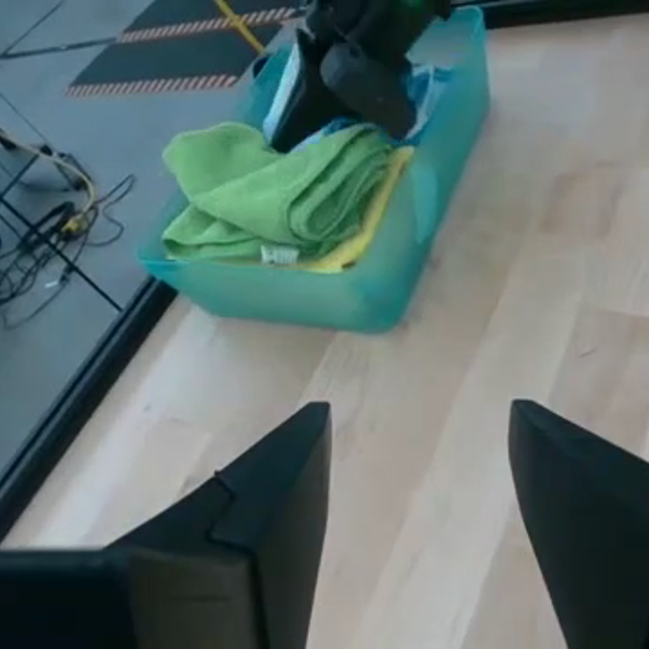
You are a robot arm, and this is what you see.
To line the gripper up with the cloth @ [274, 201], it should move 64 mm left and 11 mm up.
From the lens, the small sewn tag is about 339 mm away.
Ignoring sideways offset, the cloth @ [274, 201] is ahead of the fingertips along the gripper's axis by 239 mm.
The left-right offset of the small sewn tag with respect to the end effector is 63 mm left.
